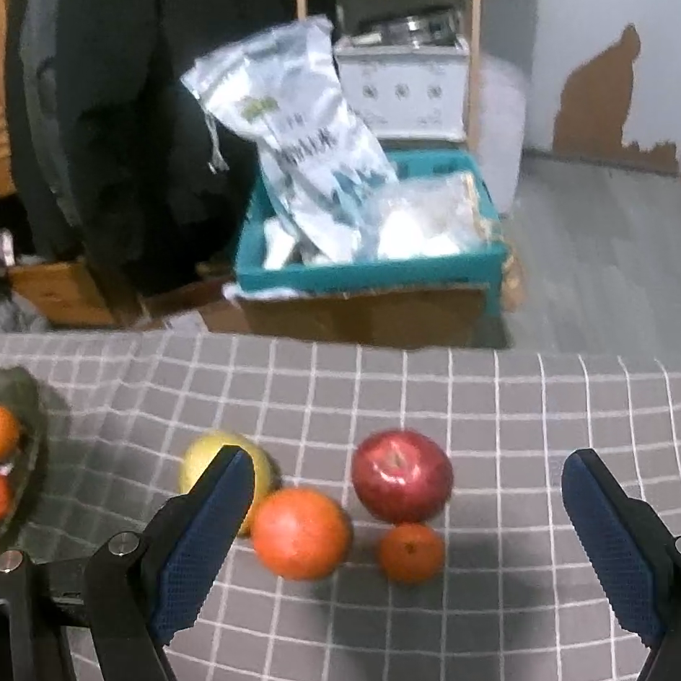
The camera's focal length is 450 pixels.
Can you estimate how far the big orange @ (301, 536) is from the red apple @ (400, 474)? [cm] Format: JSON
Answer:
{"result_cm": 7.8}
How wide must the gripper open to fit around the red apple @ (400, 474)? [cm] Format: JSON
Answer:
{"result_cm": 7.0}
